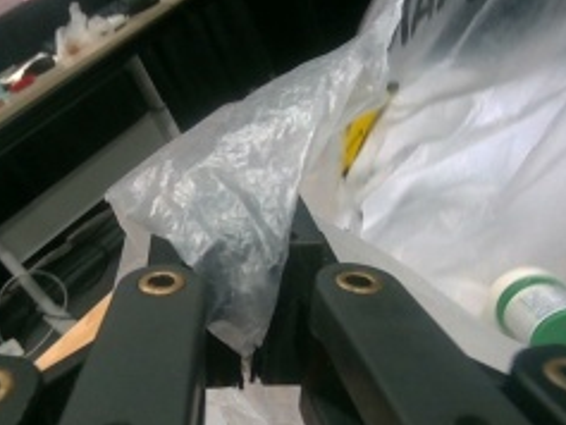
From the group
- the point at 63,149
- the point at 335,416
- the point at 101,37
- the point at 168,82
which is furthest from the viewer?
the point at 168,82

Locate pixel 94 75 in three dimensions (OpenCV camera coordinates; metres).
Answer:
(-0.435, -0.317, 1.154)

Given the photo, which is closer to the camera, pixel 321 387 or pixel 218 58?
pixel 321 387

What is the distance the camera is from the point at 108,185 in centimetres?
178.8

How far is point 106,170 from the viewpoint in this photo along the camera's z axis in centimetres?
177.0

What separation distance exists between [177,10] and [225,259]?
1.355 metres

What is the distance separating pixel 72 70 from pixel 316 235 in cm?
123.1

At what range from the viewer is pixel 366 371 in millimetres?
65

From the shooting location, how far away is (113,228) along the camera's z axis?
2010 millimetres

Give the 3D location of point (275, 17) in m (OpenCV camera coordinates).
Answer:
(-0.035, -0.701, 1.920)

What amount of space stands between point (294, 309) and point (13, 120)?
3.606 feet

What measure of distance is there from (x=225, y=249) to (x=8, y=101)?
50.57 inches

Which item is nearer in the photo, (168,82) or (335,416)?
(335,416)

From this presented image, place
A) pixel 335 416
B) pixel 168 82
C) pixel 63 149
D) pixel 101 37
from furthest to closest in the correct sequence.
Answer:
pixel 168 82 > pixel 63 149 > pixel 101 37 > pixel 335 416

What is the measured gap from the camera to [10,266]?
1.521 m

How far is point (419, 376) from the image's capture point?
2.48 inches

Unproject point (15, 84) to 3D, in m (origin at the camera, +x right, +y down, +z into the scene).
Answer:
(-0.665, -0.321, 1.214)

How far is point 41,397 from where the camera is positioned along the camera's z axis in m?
0.058

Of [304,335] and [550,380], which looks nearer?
[550,380]

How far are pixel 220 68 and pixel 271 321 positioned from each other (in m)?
2.018

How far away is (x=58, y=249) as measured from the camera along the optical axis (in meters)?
1.814

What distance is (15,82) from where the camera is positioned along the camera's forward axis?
1228 mm
